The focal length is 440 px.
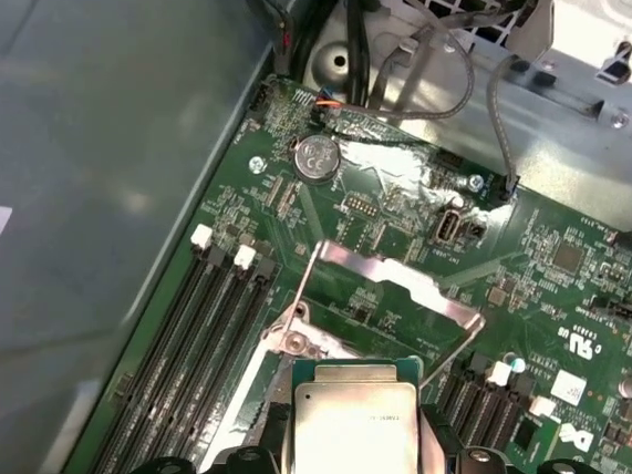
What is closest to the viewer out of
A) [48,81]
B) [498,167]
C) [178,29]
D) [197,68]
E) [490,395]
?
[48,81]

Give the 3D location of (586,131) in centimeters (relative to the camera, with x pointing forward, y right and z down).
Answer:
(21.3, 13.6, -5.3)

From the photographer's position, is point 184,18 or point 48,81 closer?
point 48,81

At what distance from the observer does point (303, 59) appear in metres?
0.224

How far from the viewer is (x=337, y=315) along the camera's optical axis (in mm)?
196

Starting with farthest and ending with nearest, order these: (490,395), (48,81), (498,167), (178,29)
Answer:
(498,167) → (490,395) → (178,29) → (48,81)

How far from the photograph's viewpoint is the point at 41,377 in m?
0.149

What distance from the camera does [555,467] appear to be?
0.098 m

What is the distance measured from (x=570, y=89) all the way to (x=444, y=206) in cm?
9.3

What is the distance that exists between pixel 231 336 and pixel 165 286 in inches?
1.50

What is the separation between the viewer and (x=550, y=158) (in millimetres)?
213

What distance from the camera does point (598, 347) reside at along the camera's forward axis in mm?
189

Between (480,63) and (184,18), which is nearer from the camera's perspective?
(184,18)

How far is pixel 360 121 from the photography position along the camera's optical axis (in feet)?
0.673

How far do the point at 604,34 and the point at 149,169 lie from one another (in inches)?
5.85

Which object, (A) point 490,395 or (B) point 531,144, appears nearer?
(A) point 490,395

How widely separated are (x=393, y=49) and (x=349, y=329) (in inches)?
5.72

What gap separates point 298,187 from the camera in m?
0.203

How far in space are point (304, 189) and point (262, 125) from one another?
37mm

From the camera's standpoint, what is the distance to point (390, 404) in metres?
0.145

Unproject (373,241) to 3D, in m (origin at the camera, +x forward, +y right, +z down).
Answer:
(0.199, 0.026, 0.002)

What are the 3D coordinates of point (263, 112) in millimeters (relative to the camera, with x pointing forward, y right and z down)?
(207, -24, -59)

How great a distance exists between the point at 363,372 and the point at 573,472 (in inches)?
2.72
